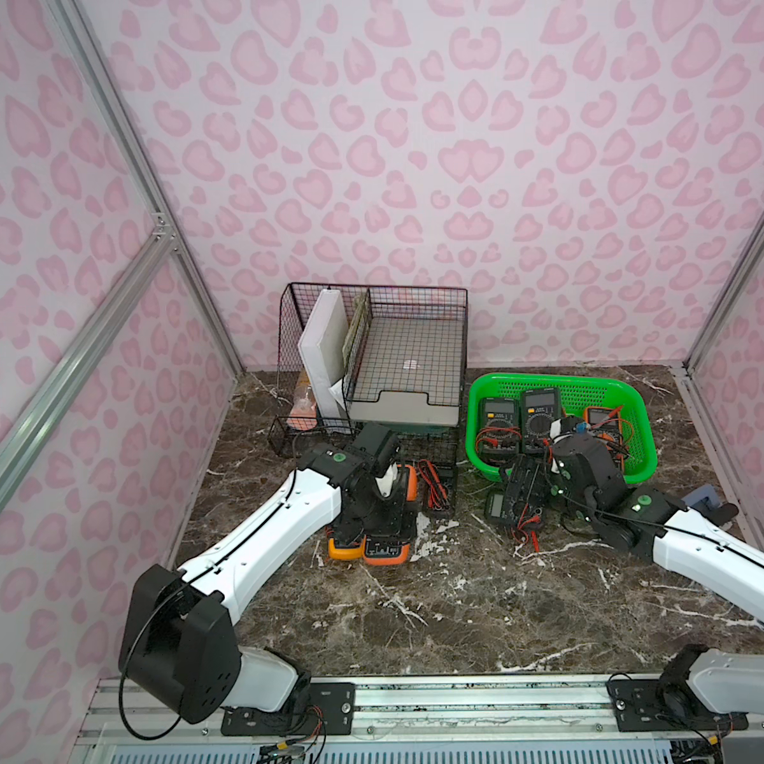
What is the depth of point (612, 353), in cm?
125.5
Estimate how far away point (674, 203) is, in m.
0.949
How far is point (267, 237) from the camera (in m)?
0.996
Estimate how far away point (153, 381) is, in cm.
94.4
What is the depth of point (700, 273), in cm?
107.3
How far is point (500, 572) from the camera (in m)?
0.892
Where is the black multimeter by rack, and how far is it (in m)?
(437, 489), 0.953 m
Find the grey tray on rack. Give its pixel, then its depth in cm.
(405, 373), 105.3 cm
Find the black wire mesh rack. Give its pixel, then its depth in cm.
(384, 367), 107.3 cm
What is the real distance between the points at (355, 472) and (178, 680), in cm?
26.1
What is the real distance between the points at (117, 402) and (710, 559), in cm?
93.7
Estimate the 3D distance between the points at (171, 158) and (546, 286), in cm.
78.9
